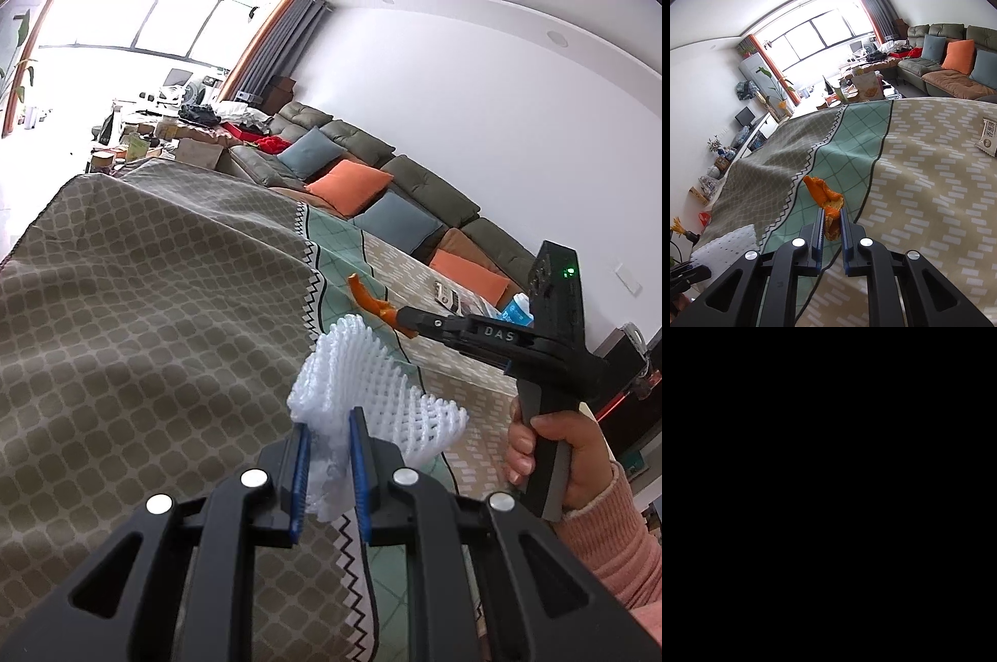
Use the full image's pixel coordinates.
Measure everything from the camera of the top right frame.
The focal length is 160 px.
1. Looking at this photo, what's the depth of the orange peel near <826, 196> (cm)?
14.4 cm
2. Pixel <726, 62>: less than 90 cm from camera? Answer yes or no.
no
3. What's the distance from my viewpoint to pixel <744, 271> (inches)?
2.3 in
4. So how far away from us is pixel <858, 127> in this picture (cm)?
21.5 cm
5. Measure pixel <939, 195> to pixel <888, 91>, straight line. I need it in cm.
116.4 cm
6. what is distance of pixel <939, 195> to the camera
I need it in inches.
4.1 in
